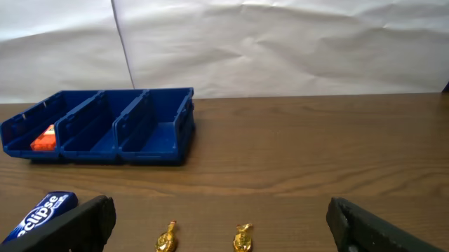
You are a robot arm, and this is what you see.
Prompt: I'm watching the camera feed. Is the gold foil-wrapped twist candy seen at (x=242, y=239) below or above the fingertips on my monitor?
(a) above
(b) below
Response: (b)

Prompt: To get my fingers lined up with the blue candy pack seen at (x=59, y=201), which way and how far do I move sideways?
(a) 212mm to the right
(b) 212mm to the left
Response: (b)

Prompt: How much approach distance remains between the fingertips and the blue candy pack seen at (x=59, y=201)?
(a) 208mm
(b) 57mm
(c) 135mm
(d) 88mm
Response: (c)

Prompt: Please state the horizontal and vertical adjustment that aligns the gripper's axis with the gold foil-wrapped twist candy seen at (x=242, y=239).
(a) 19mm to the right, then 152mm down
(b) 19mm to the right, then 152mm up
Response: (a)

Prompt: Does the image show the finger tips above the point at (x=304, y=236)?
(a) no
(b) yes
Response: (b)

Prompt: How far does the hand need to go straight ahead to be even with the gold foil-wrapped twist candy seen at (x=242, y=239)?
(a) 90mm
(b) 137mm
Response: (a)

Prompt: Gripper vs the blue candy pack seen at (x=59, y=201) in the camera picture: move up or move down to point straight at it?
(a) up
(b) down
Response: (b)

